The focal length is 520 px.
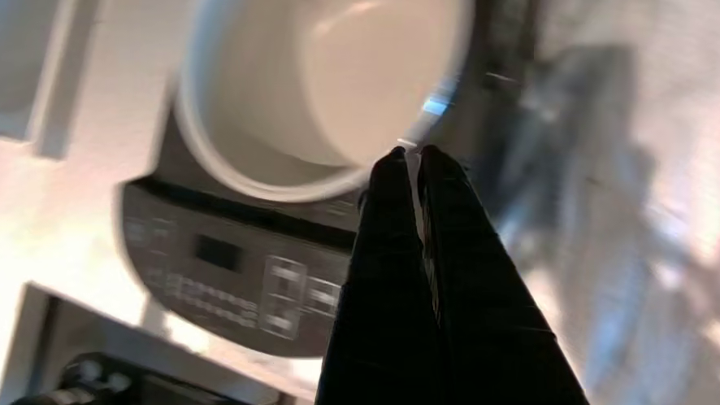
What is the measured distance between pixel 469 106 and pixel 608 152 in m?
0.156

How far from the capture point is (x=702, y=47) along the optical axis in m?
0.347

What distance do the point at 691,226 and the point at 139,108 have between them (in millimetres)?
578

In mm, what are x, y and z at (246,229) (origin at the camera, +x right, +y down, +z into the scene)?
(-71, 17, 328)

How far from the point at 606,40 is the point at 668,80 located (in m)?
0.055

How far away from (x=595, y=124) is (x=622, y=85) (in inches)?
1.34

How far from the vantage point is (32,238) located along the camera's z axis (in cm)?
70.3

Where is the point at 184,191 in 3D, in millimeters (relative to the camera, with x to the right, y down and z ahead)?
(-129, -8, 387)

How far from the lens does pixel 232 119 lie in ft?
1.354

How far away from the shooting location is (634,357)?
0.364 meters

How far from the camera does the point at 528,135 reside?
415 mm

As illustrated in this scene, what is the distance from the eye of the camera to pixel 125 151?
2.060 feet

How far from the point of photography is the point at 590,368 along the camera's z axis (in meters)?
0.368

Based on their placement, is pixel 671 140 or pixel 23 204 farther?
pixel 23 204

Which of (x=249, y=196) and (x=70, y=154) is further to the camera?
(x=70, y=154)

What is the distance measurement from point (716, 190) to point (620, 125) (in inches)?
3.05

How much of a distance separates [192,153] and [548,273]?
0.289 meters

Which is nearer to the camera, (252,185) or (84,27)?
(252,185)

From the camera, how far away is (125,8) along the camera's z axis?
0.654m

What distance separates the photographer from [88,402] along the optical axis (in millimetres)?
570

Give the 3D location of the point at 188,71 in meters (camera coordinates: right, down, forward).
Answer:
(-0.127, -0.096, 0.386)
